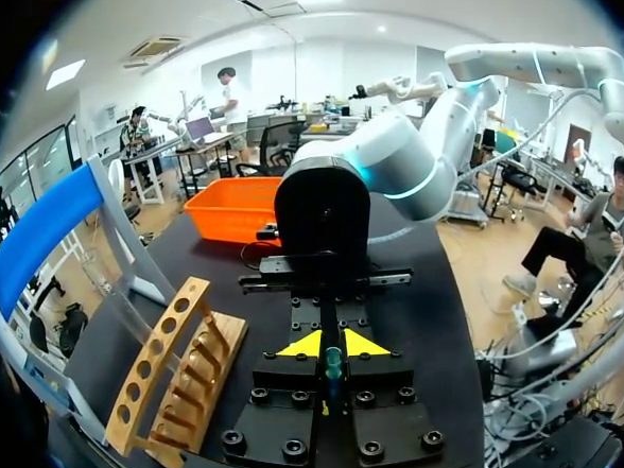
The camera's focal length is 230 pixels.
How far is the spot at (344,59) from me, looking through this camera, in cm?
Approx. 363.2 cm.
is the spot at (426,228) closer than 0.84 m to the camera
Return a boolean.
True
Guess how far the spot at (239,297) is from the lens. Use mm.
Approx. 336 mm.
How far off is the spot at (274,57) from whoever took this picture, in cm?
Approx. 380.9 cm.
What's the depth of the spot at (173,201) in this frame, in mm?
Approx. 2610 mm.
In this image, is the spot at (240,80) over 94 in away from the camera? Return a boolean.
True
